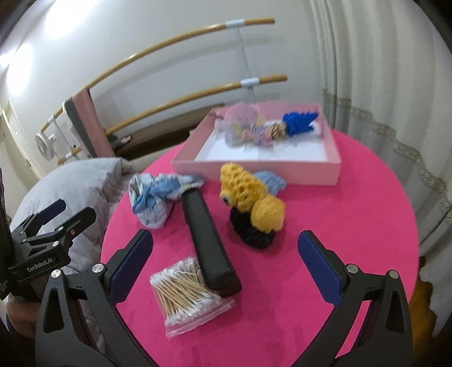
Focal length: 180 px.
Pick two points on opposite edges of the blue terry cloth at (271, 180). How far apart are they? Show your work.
Physical size ≈ 3.8 cm
Opposite edges: (263, 171), (280, 190)
Apparent size = √((280 - 263)² + (190 - 171)²) = 25 px
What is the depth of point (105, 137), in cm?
125.7
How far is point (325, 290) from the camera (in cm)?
6.5
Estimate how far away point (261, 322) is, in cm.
13.8
